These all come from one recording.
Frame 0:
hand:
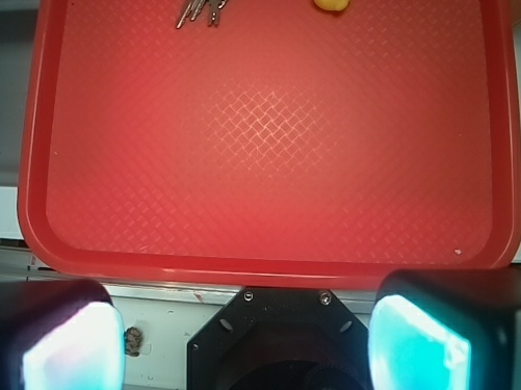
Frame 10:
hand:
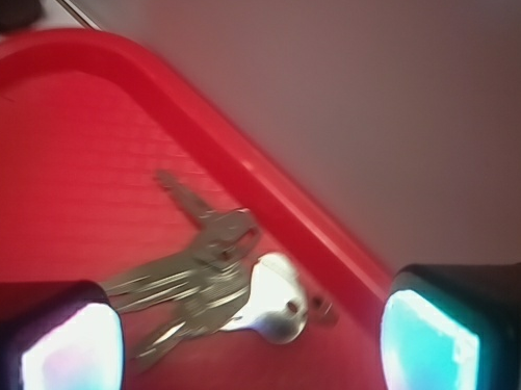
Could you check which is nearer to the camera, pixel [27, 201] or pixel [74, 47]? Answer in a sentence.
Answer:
Pretty sure it's pixel [27, 201].
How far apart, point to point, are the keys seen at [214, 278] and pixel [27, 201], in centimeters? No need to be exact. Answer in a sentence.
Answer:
The distance is about 9cm.
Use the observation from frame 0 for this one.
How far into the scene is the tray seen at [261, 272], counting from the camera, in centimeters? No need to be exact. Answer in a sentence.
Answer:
It's roughly 27cm from the lens.
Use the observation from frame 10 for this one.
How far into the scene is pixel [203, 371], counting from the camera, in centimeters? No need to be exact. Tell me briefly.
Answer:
Somewhere near 13cm.
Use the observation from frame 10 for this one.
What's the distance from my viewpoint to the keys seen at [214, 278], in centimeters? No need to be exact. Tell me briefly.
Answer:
Roughly 15cm from the viewpoint.
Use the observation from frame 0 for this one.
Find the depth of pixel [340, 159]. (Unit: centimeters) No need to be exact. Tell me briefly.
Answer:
29cm or so.
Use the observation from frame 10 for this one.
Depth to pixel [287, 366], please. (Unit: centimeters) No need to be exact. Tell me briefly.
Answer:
Looks like 14cm.
